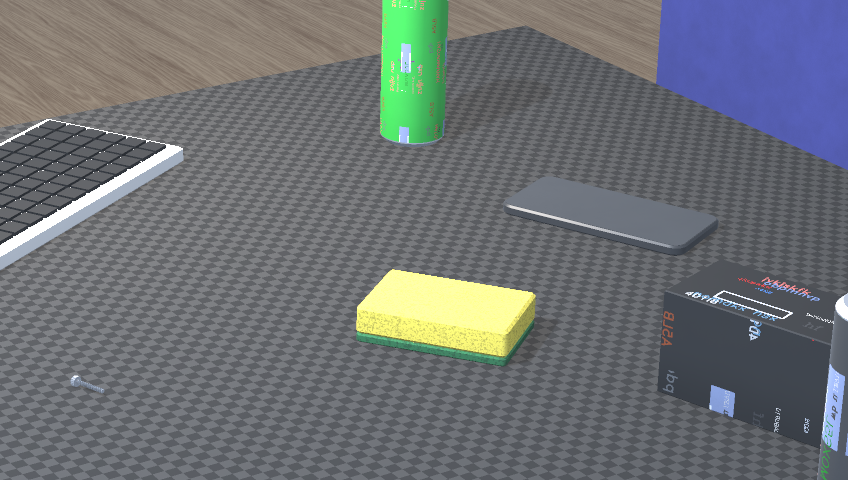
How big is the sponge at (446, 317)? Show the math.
Real size ≈ 11.8 cm
Edge pixels: (361, 303), (530, 331)
Apparent size = √((530 - 361)² + (331 - 303)²) = 171 px
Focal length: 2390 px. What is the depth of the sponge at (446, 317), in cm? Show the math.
Depth = focal length × real size / apparent size = 2390 × 11.8 / 171 = 164.9 cm
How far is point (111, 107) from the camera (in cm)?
201.9
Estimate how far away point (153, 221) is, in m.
1.79
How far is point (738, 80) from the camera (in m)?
2.29
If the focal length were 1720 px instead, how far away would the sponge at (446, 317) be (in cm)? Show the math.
Depth = focal length × real size / apparent size = 1720 × 11.8 / 171 = 118.7 cm
